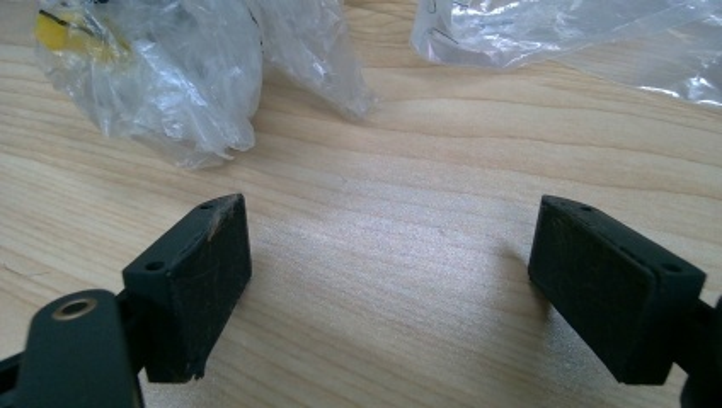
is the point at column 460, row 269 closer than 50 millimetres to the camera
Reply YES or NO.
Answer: NO
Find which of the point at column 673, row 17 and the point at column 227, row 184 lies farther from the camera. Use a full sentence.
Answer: In terms of distance to the camera, between the point at column 673, row 17 and the point at column 227, row 184 the larger belongs to the point at column 673, row 17.
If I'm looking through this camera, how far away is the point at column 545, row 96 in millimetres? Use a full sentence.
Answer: In camera coordinates, the point at column 545, row 96 has a depth of 133 millimetres.
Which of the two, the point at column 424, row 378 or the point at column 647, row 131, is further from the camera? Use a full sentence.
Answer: Between the point at column 424, row 378 and the point at column 647, row 131, the one lying at greater depth is the point at column 647, row 131.
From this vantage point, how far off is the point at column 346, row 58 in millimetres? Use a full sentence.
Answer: Measured from the camera, the point at column 346, row 58 is 102 millimetres away.
